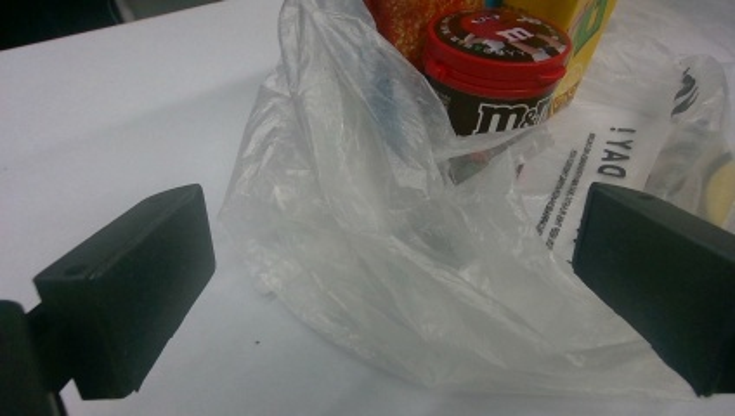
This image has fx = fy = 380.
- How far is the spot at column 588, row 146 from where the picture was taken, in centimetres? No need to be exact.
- ~23 centimetres
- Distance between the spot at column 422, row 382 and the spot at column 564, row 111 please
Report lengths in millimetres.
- ~214 millimetres
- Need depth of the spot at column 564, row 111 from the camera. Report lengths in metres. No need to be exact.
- ~0.26 metres
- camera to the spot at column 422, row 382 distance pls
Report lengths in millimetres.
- ~136 millimetres
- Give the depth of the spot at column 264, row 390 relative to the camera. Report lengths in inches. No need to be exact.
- ~5 inches
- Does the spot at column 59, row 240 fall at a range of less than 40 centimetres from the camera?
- Yep
